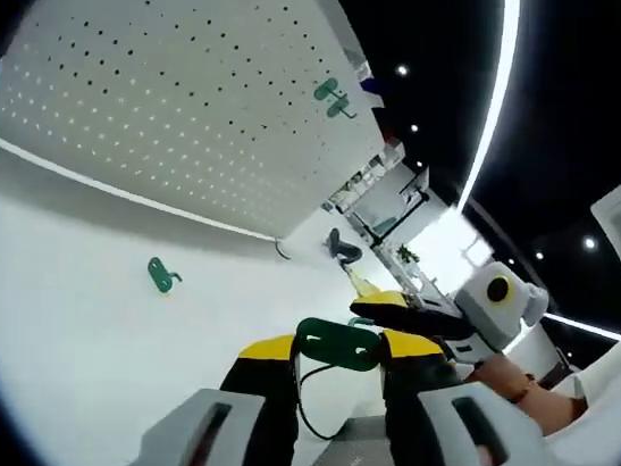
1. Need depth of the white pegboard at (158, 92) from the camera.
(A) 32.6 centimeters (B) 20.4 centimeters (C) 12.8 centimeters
B
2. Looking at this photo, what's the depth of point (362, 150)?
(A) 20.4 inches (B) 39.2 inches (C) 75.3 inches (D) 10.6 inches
A
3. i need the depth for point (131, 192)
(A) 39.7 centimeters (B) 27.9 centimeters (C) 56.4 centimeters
B
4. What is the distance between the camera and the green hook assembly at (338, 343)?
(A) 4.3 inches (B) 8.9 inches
A
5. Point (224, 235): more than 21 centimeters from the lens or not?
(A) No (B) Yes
B
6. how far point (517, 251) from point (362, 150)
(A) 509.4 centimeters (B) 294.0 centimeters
A
